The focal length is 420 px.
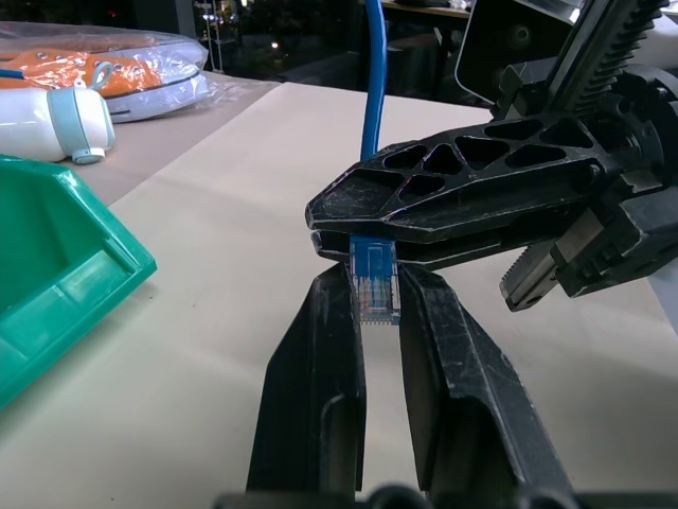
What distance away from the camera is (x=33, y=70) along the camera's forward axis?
369 millimetres

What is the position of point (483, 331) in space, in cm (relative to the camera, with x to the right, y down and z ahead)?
(2.5, 1.3, 7.1)

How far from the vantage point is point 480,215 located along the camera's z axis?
10.1cm

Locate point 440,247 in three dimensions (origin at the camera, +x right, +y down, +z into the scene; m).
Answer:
(0.028, -0.002, 0.115)

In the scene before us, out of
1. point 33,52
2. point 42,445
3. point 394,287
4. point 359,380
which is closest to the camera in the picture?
point 359,380

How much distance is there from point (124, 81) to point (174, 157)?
0.399ft

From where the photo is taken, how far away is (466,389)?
0.061 meters

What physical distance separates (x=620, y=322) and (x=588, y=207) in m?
0.165

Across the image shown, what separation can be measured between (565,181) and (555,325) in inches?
5.98

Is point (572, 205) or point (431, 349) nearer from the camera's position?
point (431, 349)

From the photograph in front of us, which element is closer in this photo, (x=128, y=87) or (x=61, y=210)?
(x=61, y=210)

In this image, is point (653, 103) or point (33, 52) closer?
point (653, 103)

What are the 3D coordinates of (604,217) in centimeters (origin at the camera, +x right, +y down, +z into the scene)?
(6.9, -1.0, 10.6)

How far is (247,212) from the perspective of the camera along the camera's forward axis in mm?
307

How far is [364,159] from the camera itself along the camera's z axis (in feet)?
0.361

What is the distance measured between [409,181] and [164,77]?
43.6 cm

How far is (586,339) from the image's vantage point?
0.224m

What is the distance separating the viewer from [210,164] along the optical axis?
37.0cm

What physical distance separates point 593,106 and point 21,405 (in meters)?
0.236

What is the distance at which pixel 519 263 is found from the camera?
0.476ft

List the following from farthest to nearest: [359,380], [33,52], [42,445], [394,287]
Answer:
[33,52] > [42,445] > [394,287] > [359,380]

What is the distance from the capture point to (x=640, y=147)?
0.109 meters

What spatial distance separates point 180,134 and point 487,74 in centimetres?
34.3
